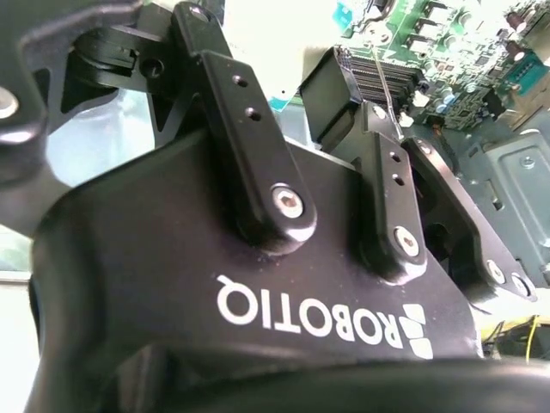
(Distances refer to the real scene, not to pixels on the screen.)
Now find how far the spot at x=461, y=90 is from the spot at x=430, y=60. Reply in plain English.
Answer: Straight line: 4.1 cm.
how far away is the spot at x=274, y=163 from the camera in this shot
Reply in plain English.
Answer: Roughly 7.7 cm from the viewpoint.
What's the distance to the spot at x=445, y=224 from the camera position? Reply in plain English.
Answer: 11.9 cm.
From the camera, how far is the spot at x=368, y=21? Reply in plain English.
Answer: Maybe 20.7 cm.
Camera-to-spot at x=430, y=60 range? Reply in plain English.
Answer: It's about 23.2 cm away.
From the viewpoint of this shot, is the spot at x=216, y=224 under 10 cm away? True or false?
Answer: true
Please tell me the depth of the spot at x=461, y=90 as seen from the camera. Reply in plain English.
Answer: I'd say 25.3 cm.
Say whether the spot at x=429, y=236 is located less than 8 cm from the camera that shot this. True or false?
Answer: false
